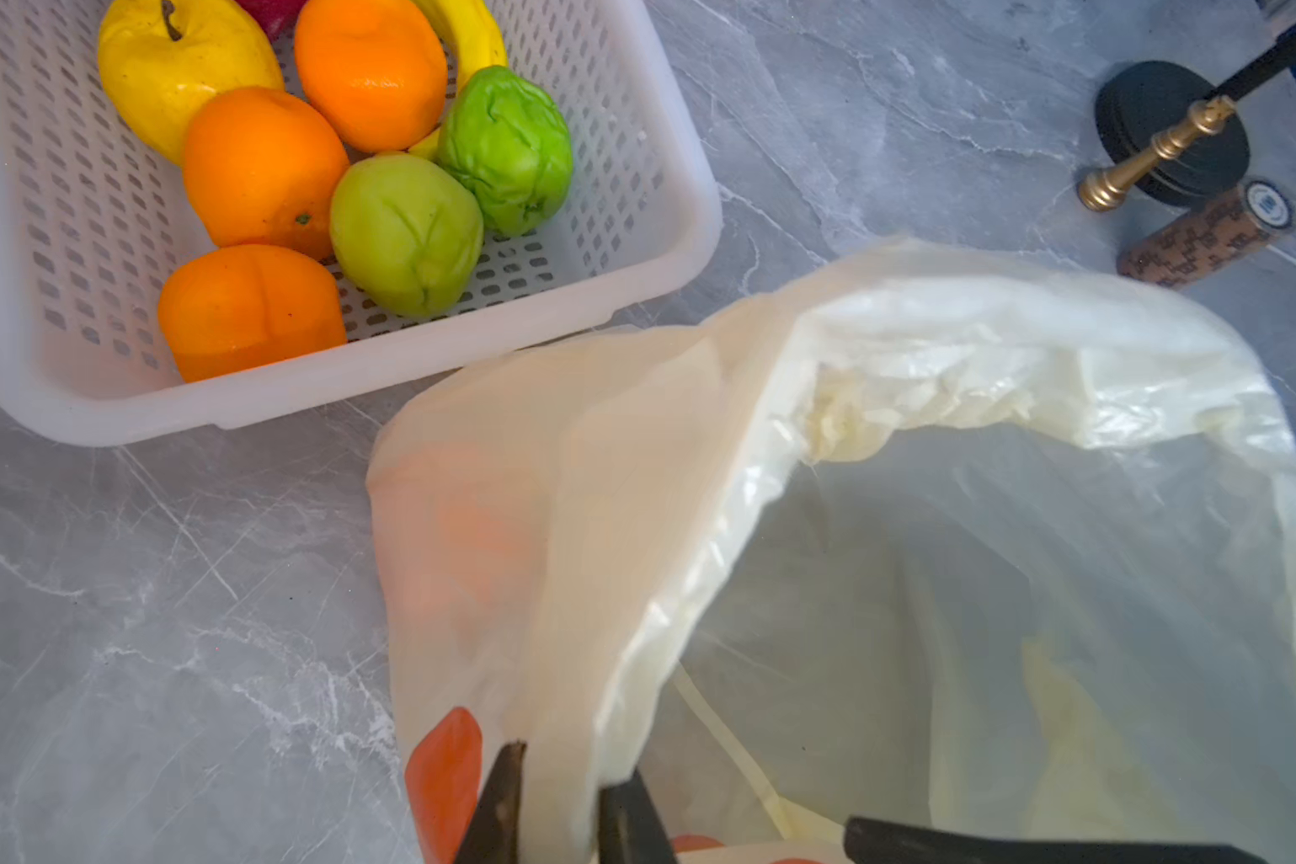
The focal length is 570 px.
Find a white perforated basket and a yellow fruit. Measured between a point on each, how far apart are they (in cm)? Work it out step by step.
White perforated basket: pixel (76, 223), depth: about 22.4 cm
Yellow fruit: pixel (183, 48), depth: about 24.9 cm
Difference in the image plane: about 8.6 cm
Depth difference = 24.9 - 22.4 = 2.5 cm
Total distance = sqrt(difference in the image plane^2 + depth difference^2) = sqrt(8.6^2 + 2.5^2) = 9.0 cm
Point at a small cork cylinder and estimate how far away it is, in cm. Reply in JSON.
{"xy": [1170, 252], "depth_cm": 37.2}
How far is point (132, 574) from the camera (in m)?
0.262
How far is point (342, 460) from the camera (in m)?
0.288
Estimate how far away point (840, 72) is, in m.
0.409
